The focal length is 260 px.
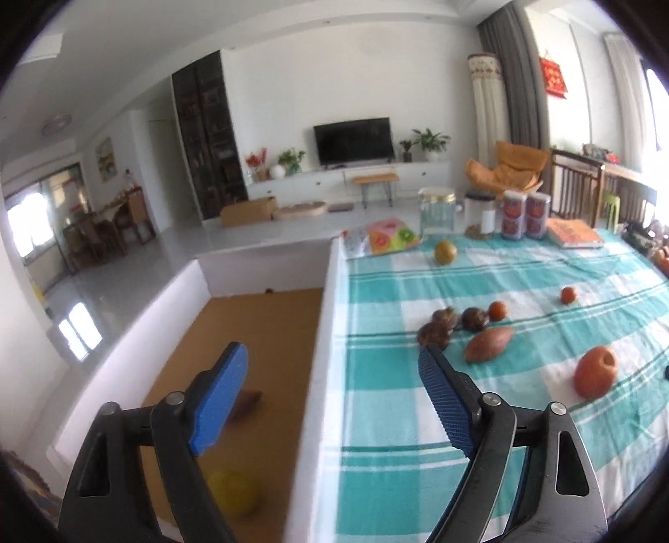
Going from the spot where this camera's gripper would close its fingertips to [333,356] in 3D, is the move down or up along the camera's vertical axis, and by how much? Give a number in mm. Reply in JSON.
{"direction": "down", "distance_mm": 37}

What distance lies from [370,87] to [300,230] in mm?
1820

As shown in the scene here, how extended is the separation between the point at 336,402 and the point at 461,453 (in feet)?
0.469

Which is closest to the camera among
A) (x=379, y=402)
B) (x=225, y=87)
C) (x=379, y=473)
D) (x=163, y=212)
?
(x=379, y=473)

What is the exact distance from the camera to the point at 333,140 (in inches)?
102.82

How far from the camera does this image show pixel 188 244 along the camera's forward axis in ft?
8.837

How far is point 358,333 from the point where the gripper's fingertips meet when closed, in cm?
24.8

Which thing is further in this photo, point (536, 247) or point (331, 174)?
point (331, 174)

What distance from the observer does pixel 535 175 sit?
153.8 centimetres

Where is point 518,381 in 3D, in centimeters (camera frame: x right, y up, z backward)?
(23.2, -13.0, -23.8)

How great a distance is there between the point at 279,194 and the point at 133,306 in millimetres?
1986

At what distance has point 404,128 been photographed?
2452 mm

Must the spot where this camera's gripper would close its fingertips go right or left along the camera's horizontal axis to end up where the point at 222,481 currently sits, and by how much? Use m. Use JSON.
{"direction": "left", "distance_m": 0.096}

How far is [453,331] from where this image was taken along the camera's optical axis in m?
0.340

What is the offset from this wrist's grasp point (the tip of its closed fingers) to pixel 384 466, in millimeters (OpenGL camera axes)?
(53, -150, -67)

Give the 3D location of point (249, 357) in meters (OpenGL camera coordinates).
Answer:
(-0.119, -0.119, -0.354)

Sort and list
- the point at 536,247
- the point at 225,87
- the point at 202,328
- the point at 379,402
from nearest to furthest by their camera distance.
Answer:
the point at 379,402 < the point at 202,328 < the point at 536,247 < the point at 225,87

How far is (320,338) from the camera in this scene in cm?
23.4

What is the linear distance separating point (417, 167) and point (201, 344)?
2759 millimetres

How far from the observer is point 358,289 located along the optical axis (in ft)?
1.544

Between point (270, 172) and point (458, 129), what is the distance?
2.271 m

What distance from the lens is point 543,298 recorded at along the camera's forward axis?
34.6 centimetres

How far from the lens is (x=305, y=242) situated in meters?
0.439

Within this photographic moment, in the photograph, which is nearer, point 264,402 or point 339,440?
point 339,440

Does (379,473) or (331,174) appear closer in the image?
(379,473)

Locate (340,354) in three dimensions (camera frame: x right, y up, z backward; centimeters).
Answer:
(1.0, -8.7, -27.8)

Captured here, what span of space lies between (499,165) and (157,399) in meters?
2.762
